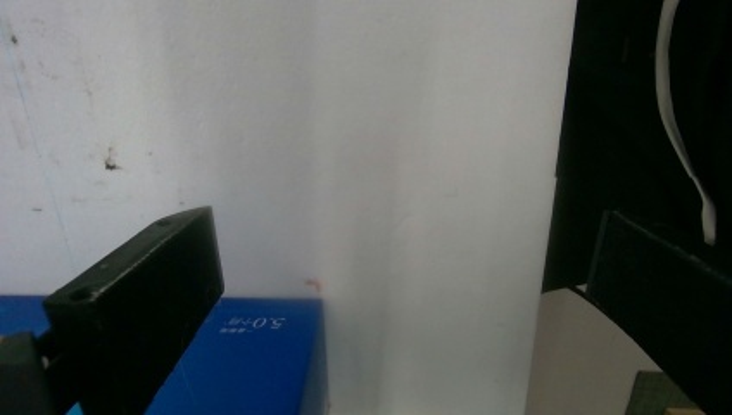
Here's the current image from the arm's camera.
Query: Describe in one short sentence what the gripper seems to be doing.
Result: The open gripper seems to be moving over a work area, perhaps to pick something up.
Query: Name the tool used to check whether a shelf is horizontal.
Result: A spirit level
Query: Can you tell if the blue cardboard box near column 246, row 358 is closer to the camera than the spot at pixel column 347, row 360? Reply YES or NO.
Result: YES
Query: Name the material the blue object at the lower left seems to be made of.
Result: Cardboard, by the look of it
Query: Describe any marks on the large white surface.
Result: Small dark smudges and a faint blue line
